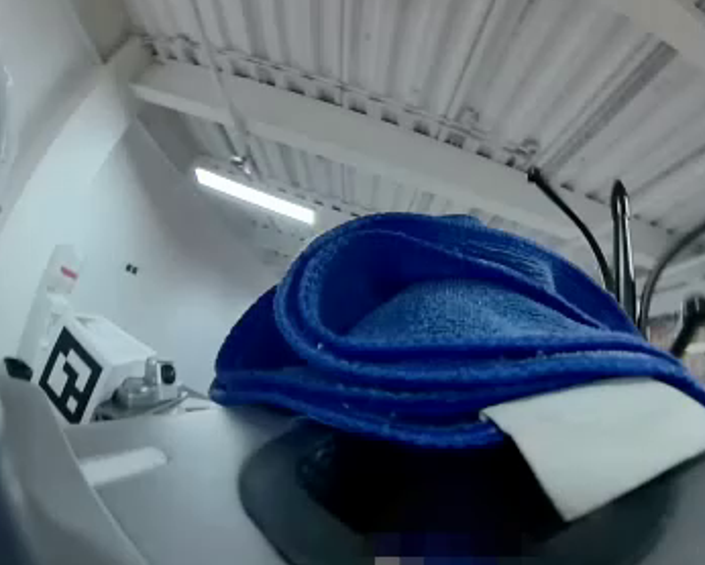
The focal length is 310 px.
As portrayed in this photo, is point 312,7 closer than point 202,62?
Yes

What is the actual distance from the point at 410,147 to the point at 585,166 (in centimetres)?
121.9

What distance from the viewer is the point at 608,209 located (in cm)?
175.6

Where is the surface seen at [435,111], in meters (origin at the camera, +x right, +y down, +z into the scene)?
(0.456, -1.056, 1.682)

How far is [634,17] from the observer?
1.634 ft

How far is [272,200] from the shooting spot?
2.677 metres

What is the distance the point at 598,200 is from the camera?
5.806 ft

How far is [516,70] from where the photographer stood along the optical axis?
1.159 metres

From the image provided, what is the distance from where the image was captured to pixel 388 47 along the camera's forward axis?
1382mm

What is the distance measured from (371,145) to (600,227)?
5.716ft

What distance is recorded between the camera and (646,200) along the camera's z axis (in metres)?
1.475

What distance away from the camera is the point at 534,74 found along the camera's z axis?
112.6 cm

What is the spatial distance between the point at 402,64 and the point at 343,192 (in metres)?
1.908

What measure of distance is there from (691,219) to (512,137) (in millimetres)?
1725

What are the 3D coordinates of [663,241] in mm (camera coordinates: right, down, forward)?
(2496, -234, 1674)

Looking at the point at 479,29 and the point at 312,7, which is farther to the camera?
the point at 312,7
